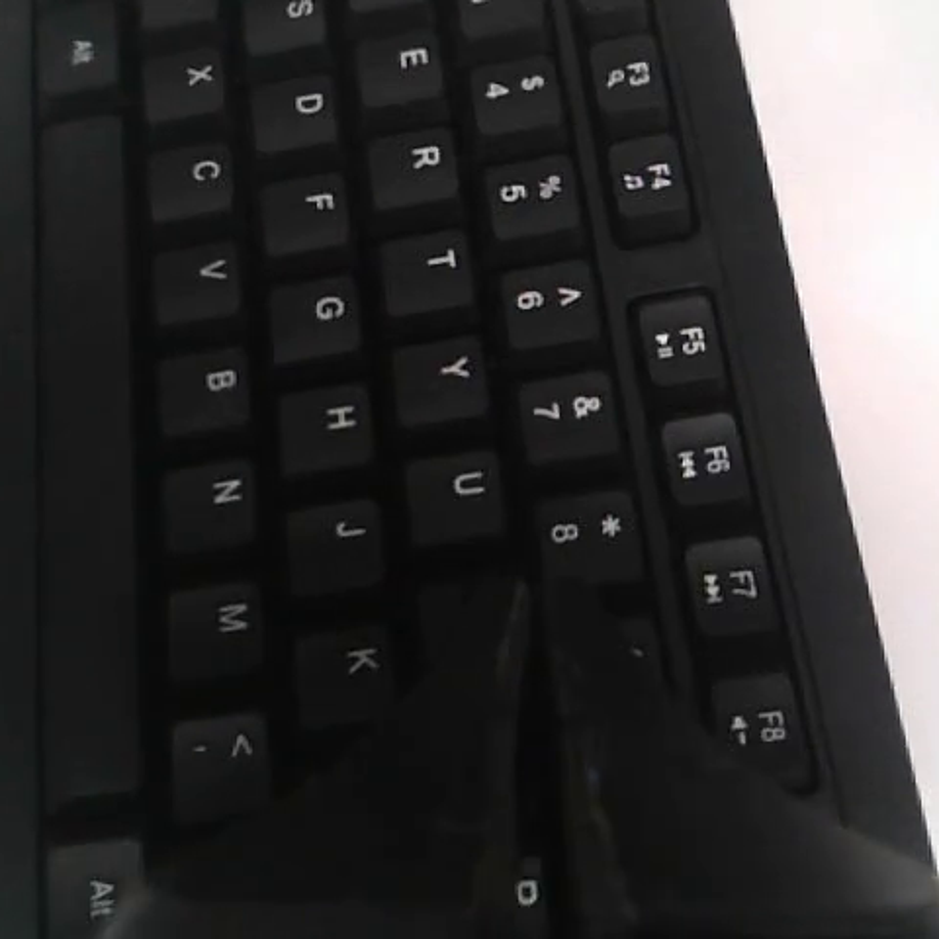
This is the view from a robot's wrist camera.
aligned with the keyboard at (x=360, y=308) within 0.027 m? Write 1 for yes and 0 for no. 0
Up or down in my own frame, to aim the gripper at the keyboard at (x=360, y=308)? Up.
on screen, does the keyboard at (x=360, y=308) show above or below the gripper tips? Above.
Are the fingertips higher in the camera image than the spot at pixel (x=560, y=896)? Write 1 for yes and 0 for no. 1.
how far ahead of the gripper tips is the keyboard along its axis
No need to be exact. About 0.05 m.
